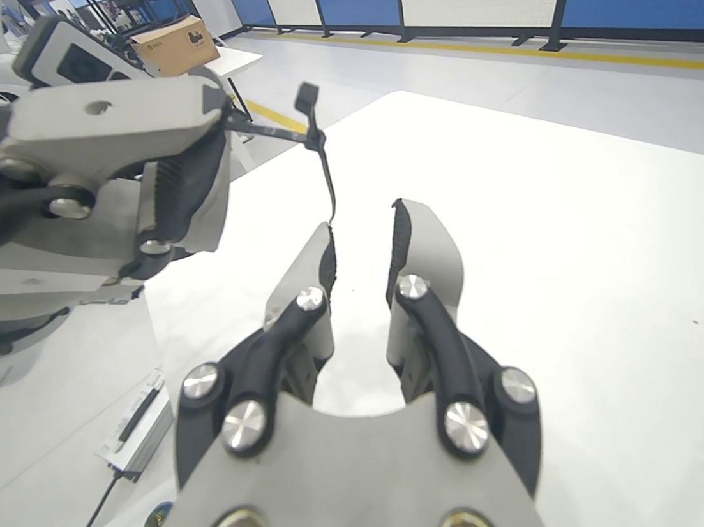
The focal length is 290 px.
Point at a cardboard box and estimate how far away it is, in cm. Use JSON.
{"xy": [172, 49], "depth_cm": 135.3}
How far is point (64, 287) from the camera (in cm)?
10.7
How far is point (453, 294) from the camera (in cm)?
9.3
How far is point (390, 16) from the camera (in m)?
2.799
